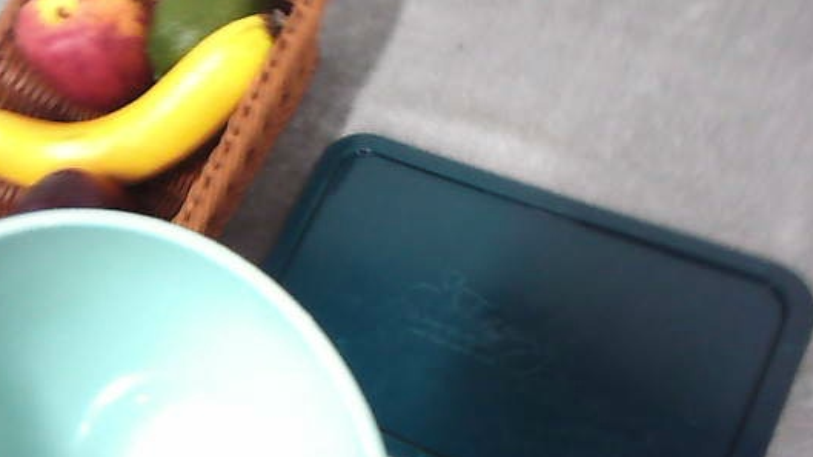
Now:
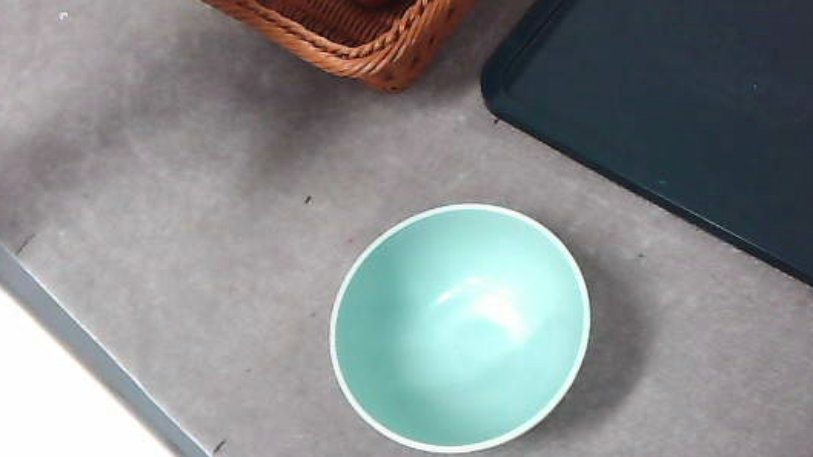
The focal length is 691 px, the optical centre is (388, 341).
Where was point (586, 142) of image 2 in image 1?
hidden
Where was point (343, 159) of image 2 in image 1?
out of view
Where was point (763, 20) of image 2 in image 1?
[489, 255]
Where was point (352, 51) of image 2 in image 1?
hidden
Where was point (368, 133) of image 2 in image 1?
hidden
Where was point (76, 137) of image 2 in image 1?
out of view
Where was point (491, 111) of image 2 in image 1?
hidden
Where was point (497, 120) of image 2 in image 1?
hidden
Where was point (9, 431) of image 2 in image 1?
out of view
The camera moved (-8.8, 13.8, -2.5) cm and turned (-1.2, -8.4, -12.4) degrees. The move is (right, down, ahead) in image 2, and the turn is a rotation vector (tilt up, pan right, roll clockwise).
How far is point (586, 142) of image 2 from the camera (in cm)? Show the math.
Same point in image 1: hidden, so can't triangulate
Depth ≈ 38.1 cm
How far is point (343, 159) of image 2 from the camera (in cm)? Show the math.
Same point in image 1: out of view, so can't triangulate
Depth ≈ 43.0 cm
